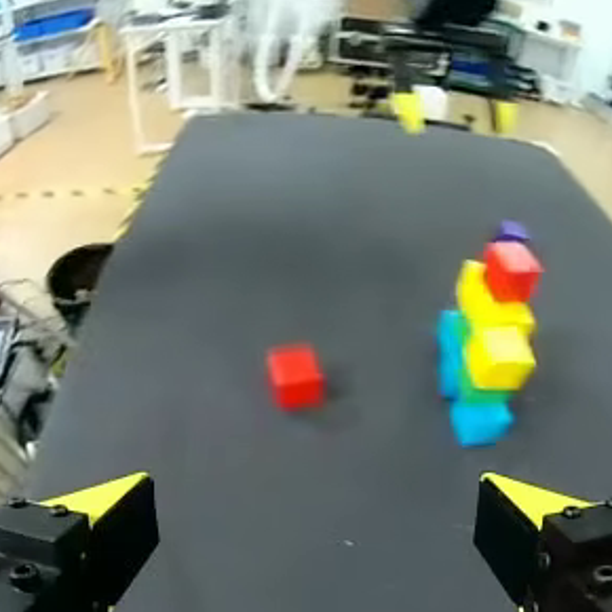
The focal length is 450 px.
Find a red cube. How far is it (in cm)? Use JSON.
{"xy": [292, 366], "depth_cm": 31.4}
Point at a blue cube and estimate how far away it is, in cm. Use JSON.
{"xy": [480, 423], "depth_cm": 29.6}
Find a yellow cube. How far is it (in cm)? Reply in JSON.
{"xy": [499, 359], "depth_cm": 25.8}
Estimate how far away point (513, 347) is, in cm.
26.5
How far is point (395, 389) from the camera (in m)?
0.34
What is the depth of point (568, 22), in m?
3.33
